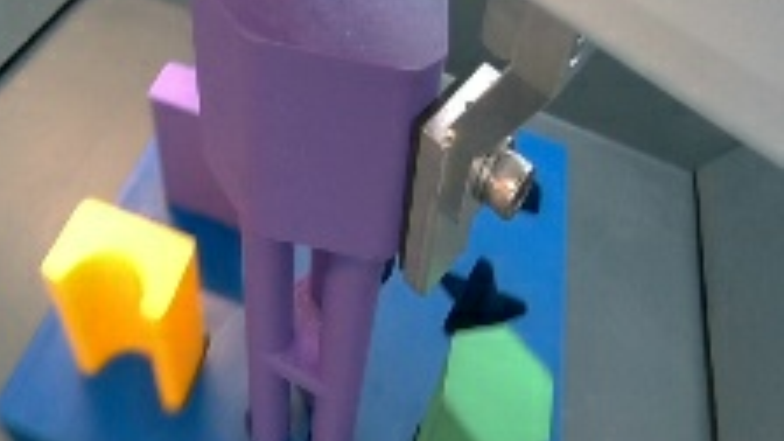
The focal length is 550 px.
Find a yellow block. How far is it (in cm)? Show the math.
Location: (120, 281)
Opposite edges: (47, 263), (203, 335)
Size in pixels = √((203 - 47)² + (335 - 263)²) = 172 px
Real size ≈ 6.3 cm
Distance from the camera = focal length × real size / size in pixels = 550 × 6.3 / 172 = 20.1 cm
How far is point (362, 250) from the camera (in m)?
0.134
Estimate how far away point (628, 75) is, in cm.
39.5
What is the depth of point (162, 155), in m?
0.262
